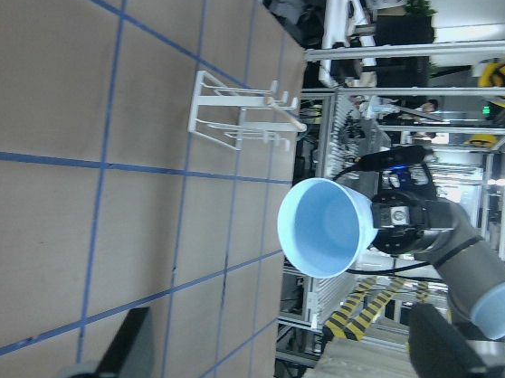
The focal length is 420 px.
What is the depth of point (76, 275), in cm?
62.0
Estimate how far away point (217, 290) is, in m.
1.042
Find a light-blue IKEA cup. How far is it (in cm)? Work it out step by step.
Pixel: (325, 218)
Endpoints: (291, 260), (353, 191)
Size in pixels = √((353 − 291)² + (260 − 191)²) = 93 px
Actual size ≈ 8.8 cm
Depth = focal length × actual size / size in pixels = 420 × 8.8 / 93 = 39.7 cm
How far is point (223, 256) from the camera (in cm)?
106.2
